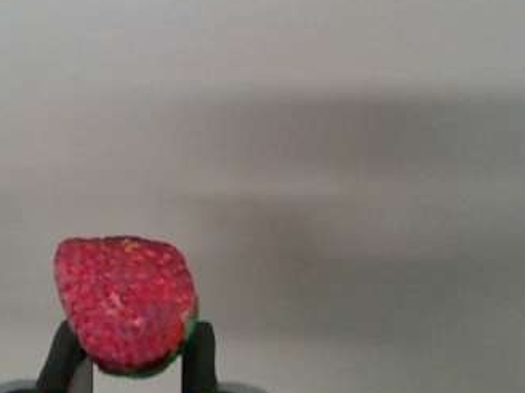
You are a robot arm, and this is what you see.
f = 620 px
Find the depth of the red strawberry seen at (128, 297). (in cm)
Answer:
From where the picture was taken, the red strawberry seen at (128, 297) is about 13.7 centimeters away.
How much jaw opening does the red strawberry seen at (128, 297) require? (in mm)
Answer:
In reality, the red strawberry seen at (128, 297) is 30 millimeters wide.
